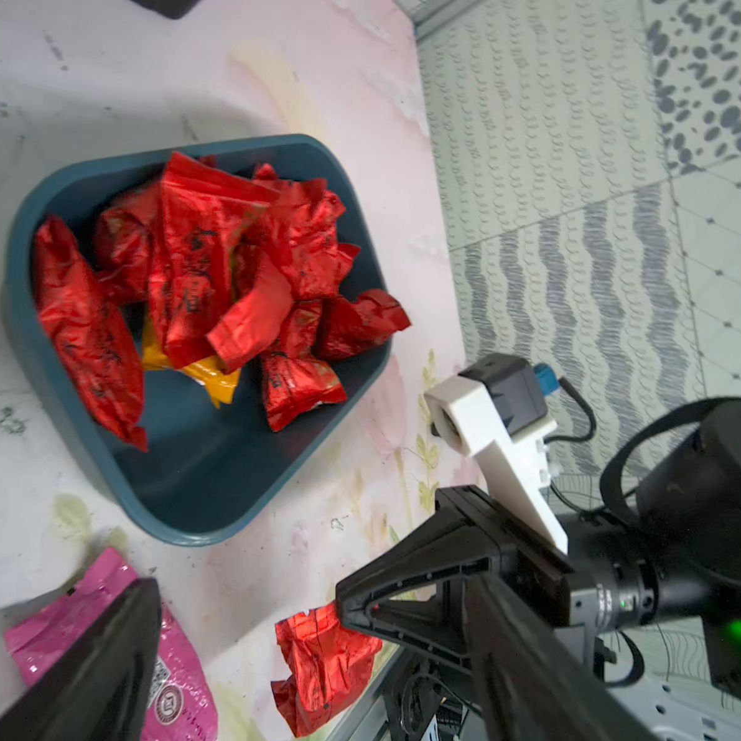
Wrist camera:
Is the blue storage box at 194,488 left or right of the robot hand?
Left
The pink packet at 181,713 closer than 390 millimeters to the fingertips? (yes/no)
Yes
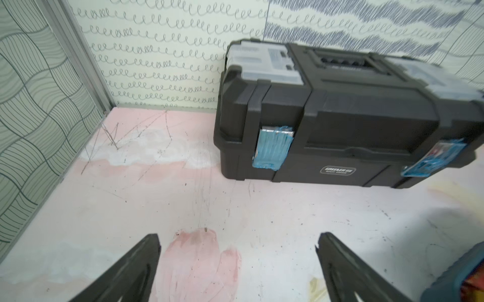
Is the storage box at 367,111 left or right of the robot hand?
Right
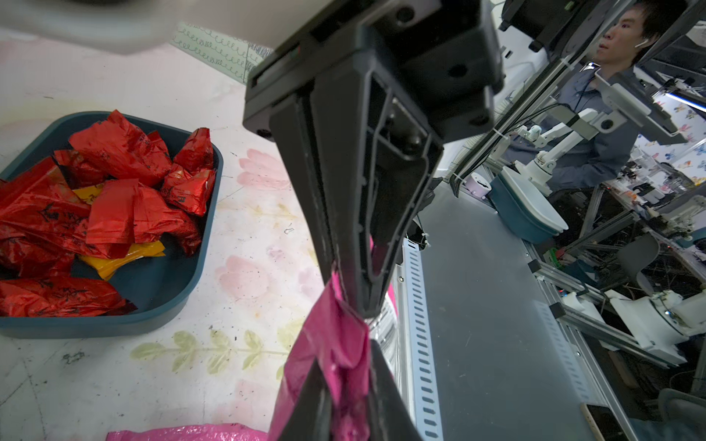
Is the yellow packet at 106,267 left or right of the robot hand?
Left
